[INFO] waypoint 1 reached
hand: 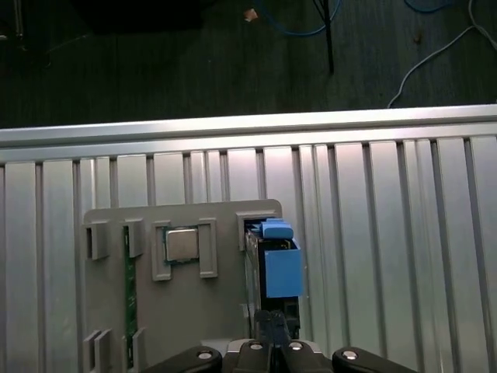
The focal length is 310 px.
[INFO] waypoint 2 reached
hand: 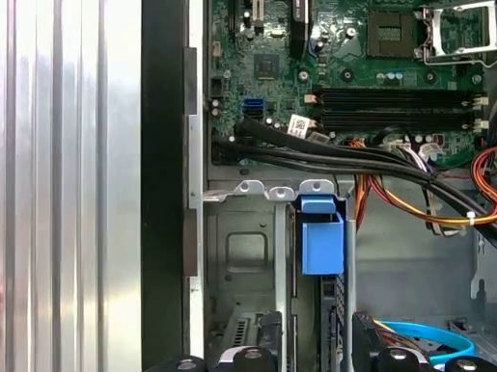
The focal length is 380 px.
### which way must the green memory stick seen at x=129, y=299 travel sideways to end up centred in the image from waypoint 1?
right

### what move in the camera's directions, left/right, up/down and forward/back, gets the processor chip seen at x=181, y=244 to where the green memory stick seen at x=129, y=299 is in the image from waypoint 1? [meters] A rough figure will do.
0.05m to the left, 0.05m down, 0.01m back

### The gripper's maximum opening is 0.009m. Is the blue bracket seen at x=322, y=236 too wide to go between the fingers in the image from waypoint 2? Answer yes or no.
yes

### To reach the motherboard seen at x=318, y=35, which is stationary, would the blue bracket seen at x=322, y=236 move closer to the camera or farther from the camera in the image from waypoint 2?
farther

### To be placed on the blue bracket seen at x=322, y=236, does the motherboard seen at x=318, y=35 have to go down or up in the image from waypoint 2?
down

